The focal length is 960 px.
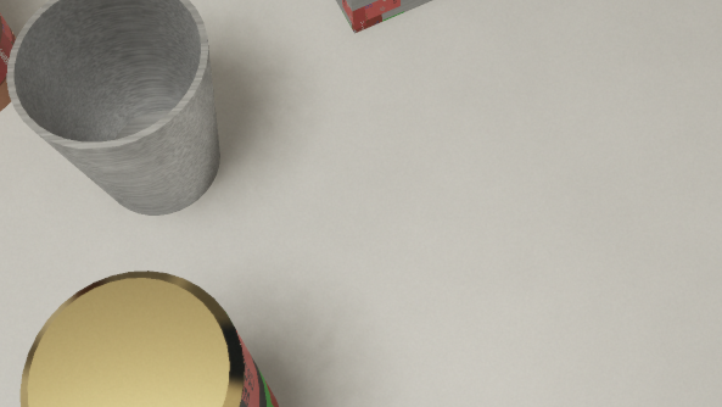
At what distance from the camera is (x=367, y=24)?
48.5 centimetres

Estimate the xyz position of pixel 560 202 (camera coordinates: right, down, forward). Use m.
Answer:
(0.090, 0.000, 0.443)

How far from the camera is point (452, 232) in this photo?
1.443 feet

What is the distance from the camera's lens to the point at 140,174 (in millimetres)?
396

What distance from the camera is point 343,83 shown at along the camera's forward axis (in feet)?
1.561

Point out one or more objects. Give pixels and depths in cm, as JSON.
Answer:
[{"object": "can", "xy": [147, 385], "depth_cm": 30.5}, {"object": "cup", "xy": [119, 87], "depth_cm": 44.9}]

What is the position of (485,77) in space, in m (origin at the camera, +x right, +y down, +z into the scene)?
(0.061, -0.062, 0.473)

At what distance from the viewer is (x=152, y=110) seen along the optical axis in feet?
1.541

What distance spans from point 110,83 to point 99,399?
7.33 inches

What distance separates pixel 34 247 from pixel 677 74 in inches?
12.46

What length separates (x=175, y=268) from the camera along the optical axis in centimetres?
44.0

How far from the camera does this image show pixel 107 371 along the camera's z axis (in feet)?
1.008

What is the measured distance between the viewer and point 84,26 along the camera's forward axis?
0.412 metres
